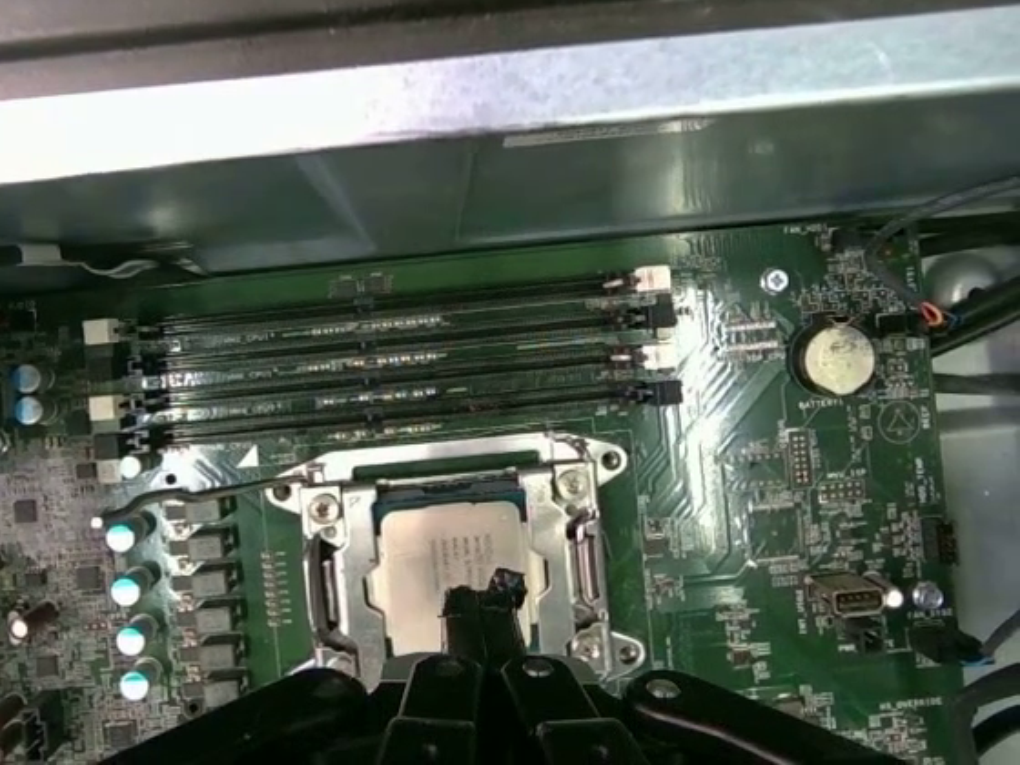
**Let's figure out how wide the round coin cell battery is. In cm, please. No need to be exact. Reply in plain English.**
2 cm

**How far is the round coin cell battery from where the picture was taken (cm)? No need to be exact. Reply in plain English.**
Roughly 20 cm from the viewpoint.

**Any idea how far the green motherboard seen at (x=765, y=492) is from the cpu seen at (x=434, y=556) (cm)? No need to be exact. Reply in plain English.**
Close to 10 cm.

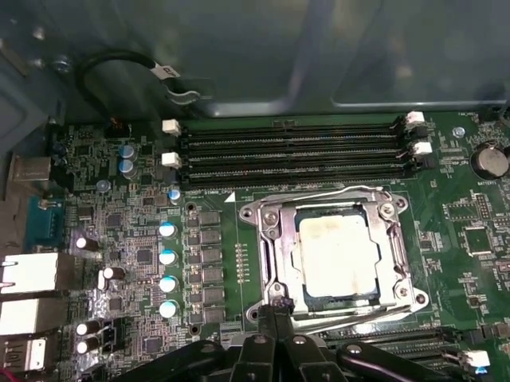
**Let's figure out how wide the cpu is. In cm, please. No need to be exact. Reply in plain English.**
5 cm

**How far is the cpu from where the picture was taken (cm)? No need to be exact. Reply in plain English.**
Roughly 18 cm from the viewpoint.

